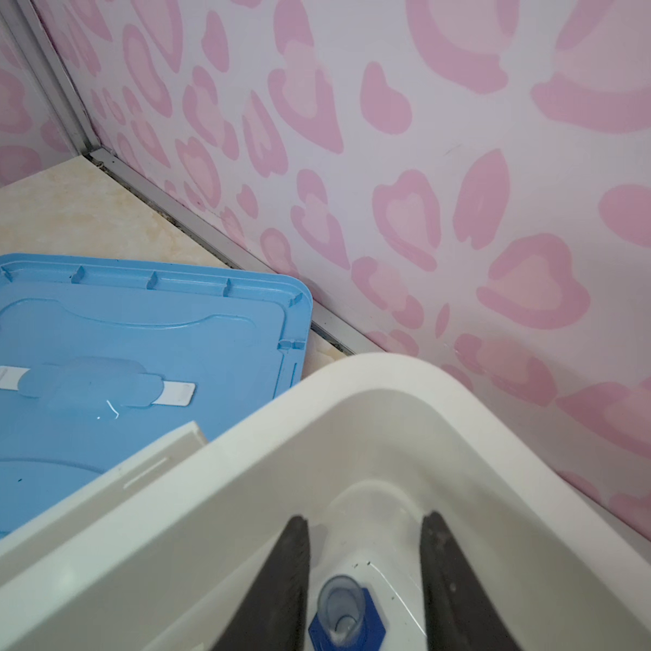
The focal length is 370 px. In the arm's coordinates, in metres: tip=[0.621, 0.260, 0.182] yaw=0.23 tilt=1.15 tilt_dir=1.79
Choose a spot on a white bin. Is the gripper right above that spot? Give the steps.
White bin: pixel (132, 568)
Where the gripper would land: (351, 597)
Gap right in the picture ≈ -0.055 m
Gap up in the picture ≈ -0.007 m (measured in the arm's xy plane; from this camera angle, the point appears above the landing spot)
Picture right, in the arm's axes = (cos(yaw), sin(yaw)) = (cos(0.23), sin(0.23)) = (0.974, 0.228)
Picture up, in the arm's axes = (-sin(yaw), cos(yaw)) = (-0.228, 0.974)
Move = gap right × picture right + gap up × picture up = -0.055 × (0.974, 0.228) + (-0.007) × (-0.228, 0.974) = (-0.052, -0.019) m
Target = tip + move = (0.621, 0.260) + (-0.052, -0.019) = (0.569, 0.241) m
Length of the move = √((-0.052)² + (-0.019)²) = 0.055 m
Lined up (within 0.02 m)? 0.055 ≥ 0.02, so no
